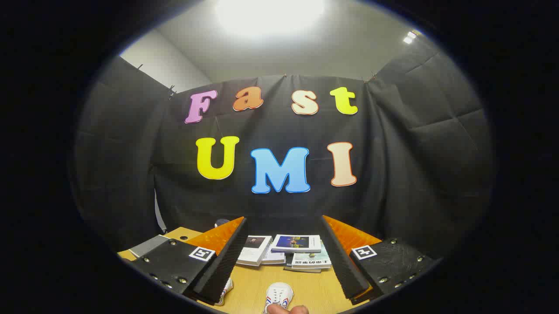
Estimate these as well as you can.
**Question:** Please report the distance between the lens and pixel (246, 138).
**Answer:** Roughly 35.4 inches from the viewpoint.

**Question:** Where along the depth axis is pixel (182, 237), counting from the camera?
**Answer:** 25.7 inches.

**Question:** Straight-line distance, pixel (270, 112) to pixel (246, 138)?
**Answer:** My estimate is 10.1 inches.

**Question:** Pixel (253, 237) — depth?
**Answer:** Roughly 27.5 inches from the viewpoint.

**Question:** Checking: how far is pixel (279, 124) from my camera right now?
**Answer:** The depth is 35.5 inches.

